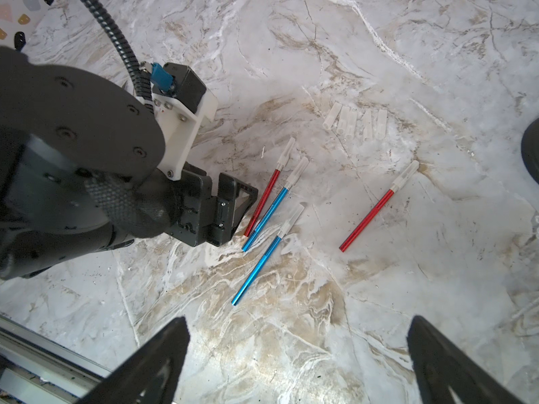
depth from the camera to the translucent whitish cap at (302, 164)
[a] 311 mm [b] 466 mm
[a]
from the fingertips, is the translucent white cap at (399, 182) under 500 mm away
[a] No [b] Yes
[b]
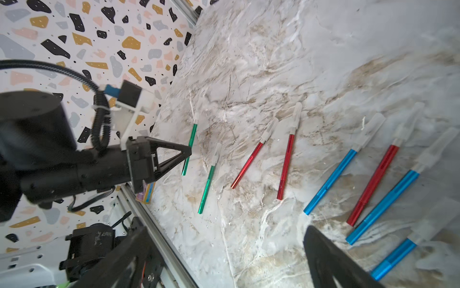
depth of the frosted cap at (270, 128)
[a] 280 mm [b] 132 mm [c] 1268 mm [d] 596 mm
[a]
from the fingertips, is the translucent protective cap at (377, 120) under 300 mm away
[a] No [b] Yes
[b]
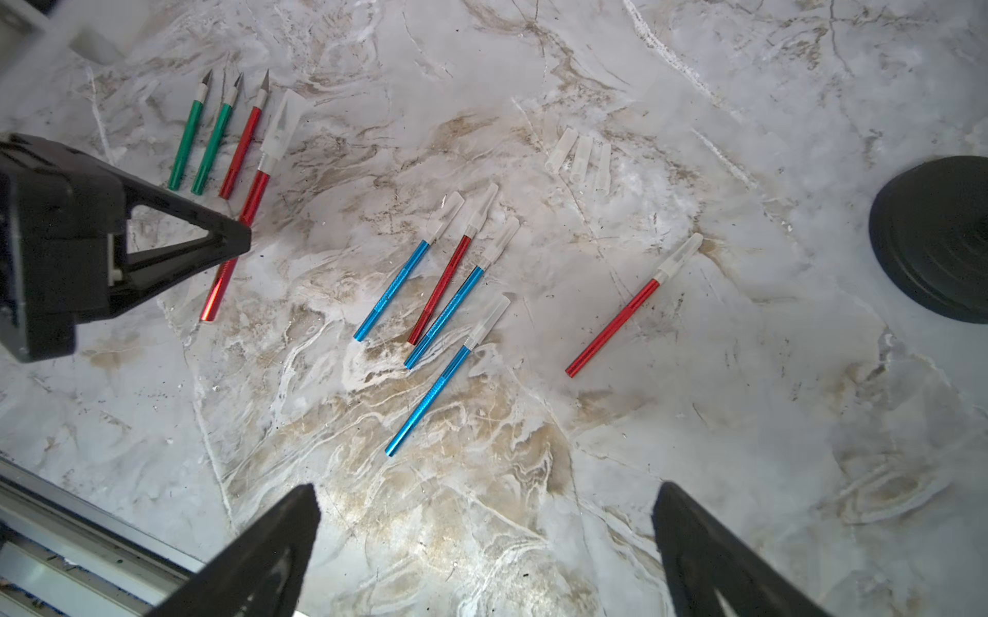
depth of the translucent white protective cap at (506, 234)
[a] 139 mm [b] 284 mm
[b]
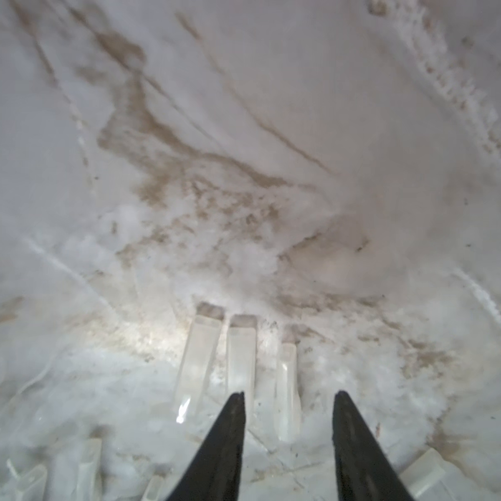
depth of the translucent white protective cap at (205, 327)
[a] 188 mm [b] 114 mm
[b]
